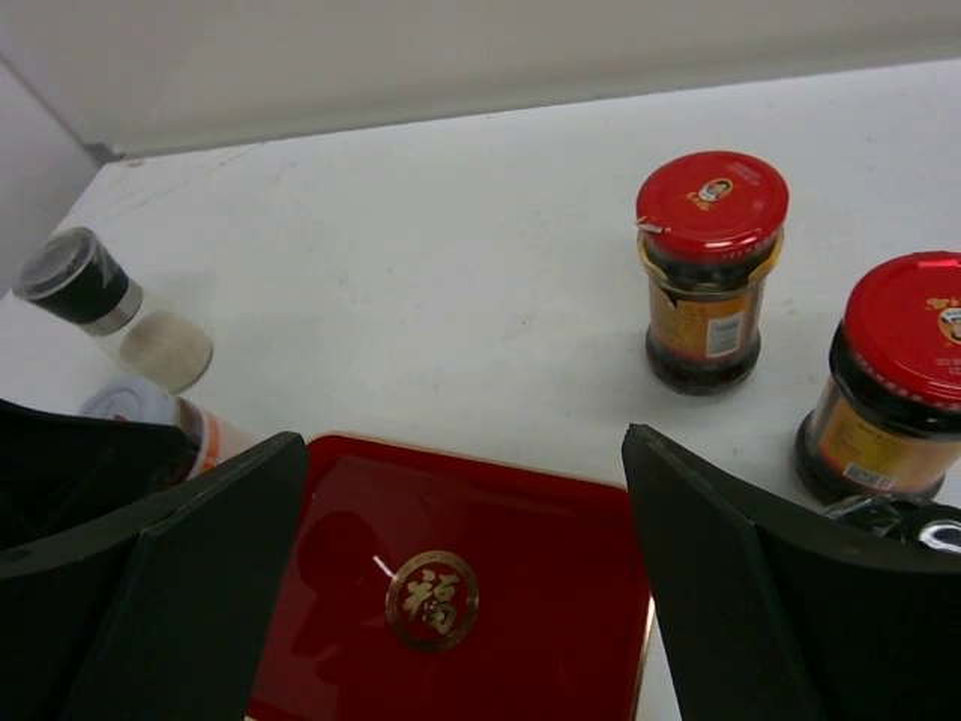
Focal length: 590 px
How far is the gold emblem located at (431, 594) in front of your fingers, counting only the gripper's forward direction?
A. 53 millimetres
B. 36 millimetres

B. 36 millimetres

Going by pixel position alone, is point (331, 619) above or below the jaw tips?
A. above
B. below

B. below

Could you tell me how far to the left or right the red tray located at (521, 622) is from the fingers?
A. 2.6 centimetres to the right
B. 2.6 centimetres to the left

A. 2.6 centimetres to the right

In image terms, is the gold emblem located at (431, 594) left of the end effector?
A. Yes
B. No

A. Yes

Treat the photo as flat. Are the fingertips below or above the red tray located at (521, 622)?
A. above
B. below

A. above

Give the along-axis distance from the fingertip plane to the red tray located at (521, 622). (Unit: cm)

1.6 centimetres

